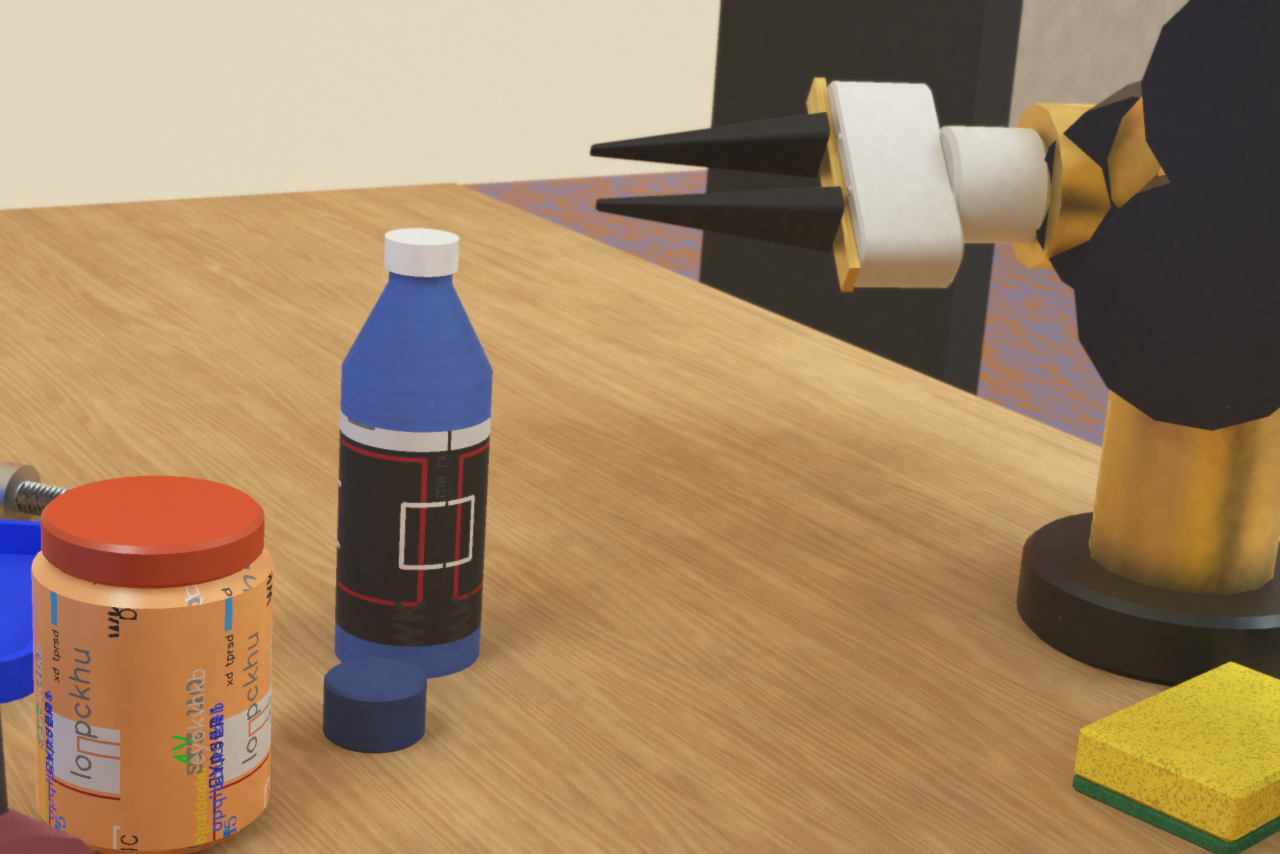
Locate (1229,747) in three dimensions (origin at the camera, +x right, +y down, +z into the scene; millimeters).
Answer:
(226, 123, 835)

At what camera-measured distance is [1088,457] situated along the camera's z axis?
49.86 inches

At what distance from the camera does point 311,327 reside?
142.5 cm

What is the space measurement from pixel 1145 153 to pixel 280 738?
48.0cm

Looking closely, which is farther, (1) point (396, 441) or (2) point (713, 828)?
(1) point (396, 441)

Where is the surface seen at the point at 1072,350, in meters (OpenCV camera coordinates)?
(0.920, -0.163, 4.628)

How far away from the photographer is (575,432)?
1248mm

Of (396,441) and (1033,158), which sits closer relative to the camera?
(396,441)

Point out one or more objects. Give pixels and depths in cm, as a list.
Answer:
- bottle (413, 468): 88.1 cm
- cylinder (374, 705): 83.5 cm

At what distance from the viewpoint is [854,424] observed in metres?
1.298

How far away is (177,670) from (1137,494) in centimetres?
45.0

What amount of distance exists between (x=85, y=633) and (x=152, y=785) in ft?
0.191

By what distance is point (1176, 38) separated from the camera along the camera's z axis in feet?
2.924

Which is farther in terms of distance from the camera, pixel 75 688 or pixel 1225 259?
pixel 1225 259

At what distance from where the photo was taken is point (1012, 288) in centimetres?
514.1

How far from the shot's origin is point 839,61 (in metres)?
3.368

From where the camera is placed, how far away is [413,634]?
903 mm

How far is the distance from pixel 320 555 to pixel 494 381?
316mm
